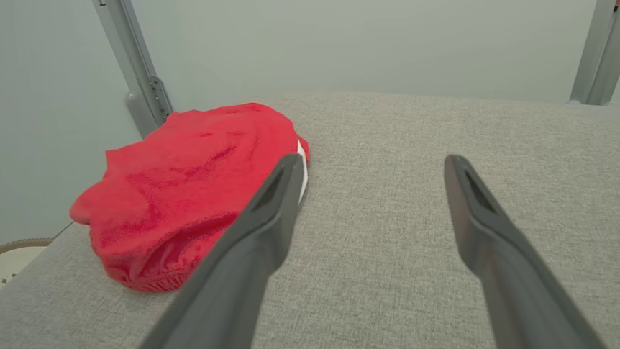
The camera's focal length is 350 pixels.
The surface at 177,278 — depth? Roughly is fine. 23 cm from the camera.
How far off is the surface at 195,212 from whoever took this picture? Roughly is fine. It's roughly 23 cm from the lens.
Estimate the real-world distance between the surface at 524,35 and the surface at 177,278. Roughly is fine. Best guess: 66 cm.
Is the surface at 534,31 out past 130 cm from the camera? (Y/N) N
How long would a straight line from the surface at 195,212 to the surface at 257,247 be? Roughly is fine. I get 16 cm.
